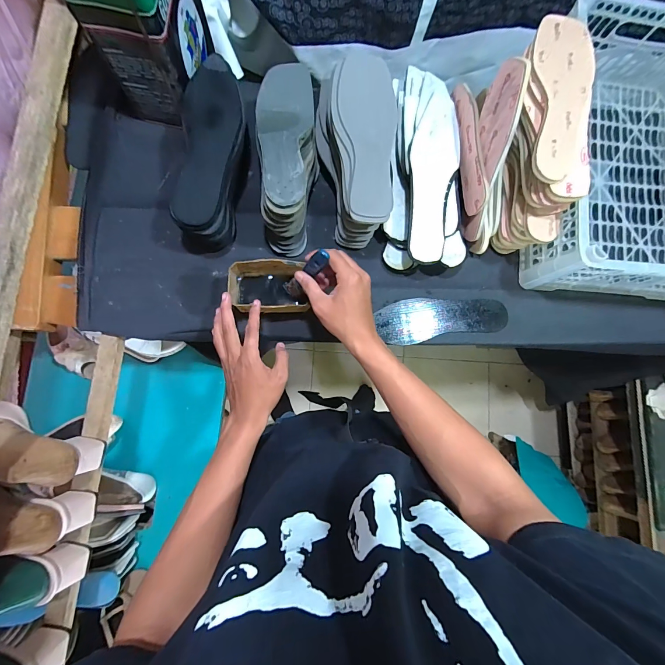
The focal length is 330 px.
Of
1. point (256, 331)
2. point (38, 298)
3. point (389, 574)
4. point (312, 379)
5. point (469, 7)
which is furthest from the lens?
point (312, 379)

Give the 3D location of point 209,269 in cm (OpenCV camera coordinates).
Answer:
(-20.8, -10.6, 55.2)

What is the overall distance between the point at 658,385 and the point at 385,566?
1037mm

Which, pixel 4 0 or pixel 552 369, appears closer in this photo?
pixel 4 0

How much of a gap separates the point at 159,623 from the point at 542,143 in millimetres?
712

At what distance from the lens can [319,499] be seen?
0.326m

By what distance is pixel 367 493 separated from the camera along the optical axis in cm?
29.2

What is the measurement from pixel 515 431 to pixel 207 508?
1392 mm

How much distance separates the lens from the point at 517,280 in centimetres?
59.5

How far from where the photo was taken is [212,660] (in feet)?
0.619

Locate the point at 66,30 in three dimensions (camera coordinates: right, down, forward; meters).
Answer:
(-0.316, -0.359, 0.387)

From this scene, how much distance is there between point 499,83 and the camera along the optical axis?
18.46 inches

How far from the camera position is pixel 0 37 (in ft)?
2.147

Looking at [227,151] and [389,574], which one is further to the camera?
[227,151]

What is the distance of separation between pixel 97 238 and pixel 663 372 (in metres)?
1.329

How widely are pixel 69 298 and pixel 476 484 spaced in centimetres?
64.8

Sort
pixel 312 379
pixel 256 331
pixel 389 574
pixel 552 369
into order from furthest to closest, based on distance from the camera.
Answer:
pixel 312 379 → pixel 552 369 → pixel 256 331 → pixel 389 574

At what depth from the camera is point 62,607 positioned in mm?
497

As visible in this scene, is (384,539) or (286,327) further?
(286,327)

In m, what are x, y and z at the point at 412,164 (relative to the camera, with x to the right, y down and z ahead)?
(0.127, -0.266, 0.515)

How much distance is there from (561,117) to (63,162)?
765 millimetres

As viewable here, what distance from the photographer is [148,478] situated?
0.736 metres

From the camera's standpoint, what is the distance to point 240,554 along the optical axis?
258mm
